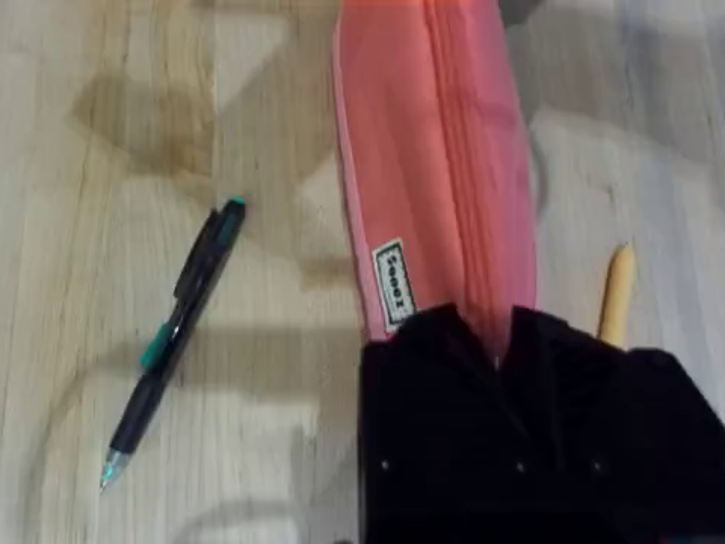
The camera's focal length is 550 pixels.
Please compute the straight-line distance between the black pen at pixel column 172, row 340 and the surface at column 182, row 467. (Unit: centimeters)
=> 5.8 cm.
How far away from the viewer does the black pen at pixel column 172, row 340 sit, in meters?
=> 0.257 m.
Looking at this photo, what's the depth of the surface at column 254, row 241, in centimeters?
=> 27.6 cm.
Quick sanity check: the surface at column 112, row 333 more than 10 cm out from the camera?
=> Yes.
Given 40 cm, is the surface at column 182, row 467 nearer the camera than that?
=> Yes.
